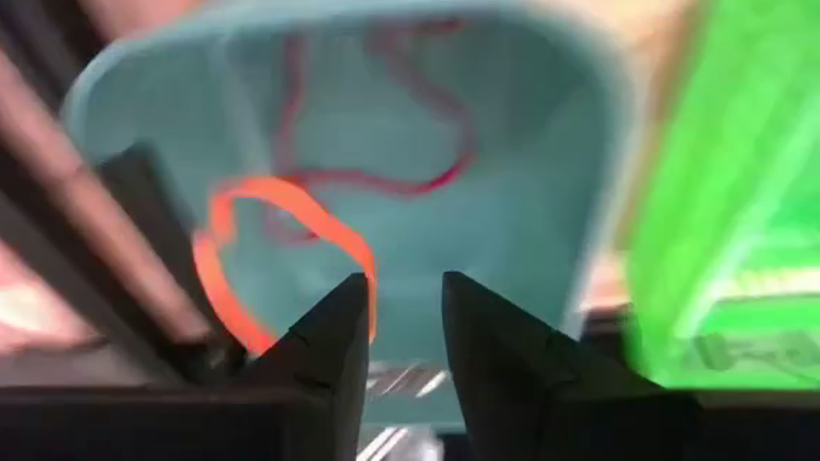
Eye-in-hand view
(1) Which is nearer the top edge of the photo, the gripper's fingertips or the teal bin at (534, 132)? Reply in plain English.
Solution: The teal bin at (534, 132) is closer to the top edge than the gripper's fingertips.
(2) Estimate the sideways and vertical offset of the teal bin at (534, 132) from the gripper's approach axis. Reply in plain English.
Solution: Shift 3.9 cm right and 3.0 cm up.
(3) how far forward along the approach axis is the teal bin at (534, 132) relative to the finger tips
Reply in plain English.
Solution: 3.9 cm ahead.
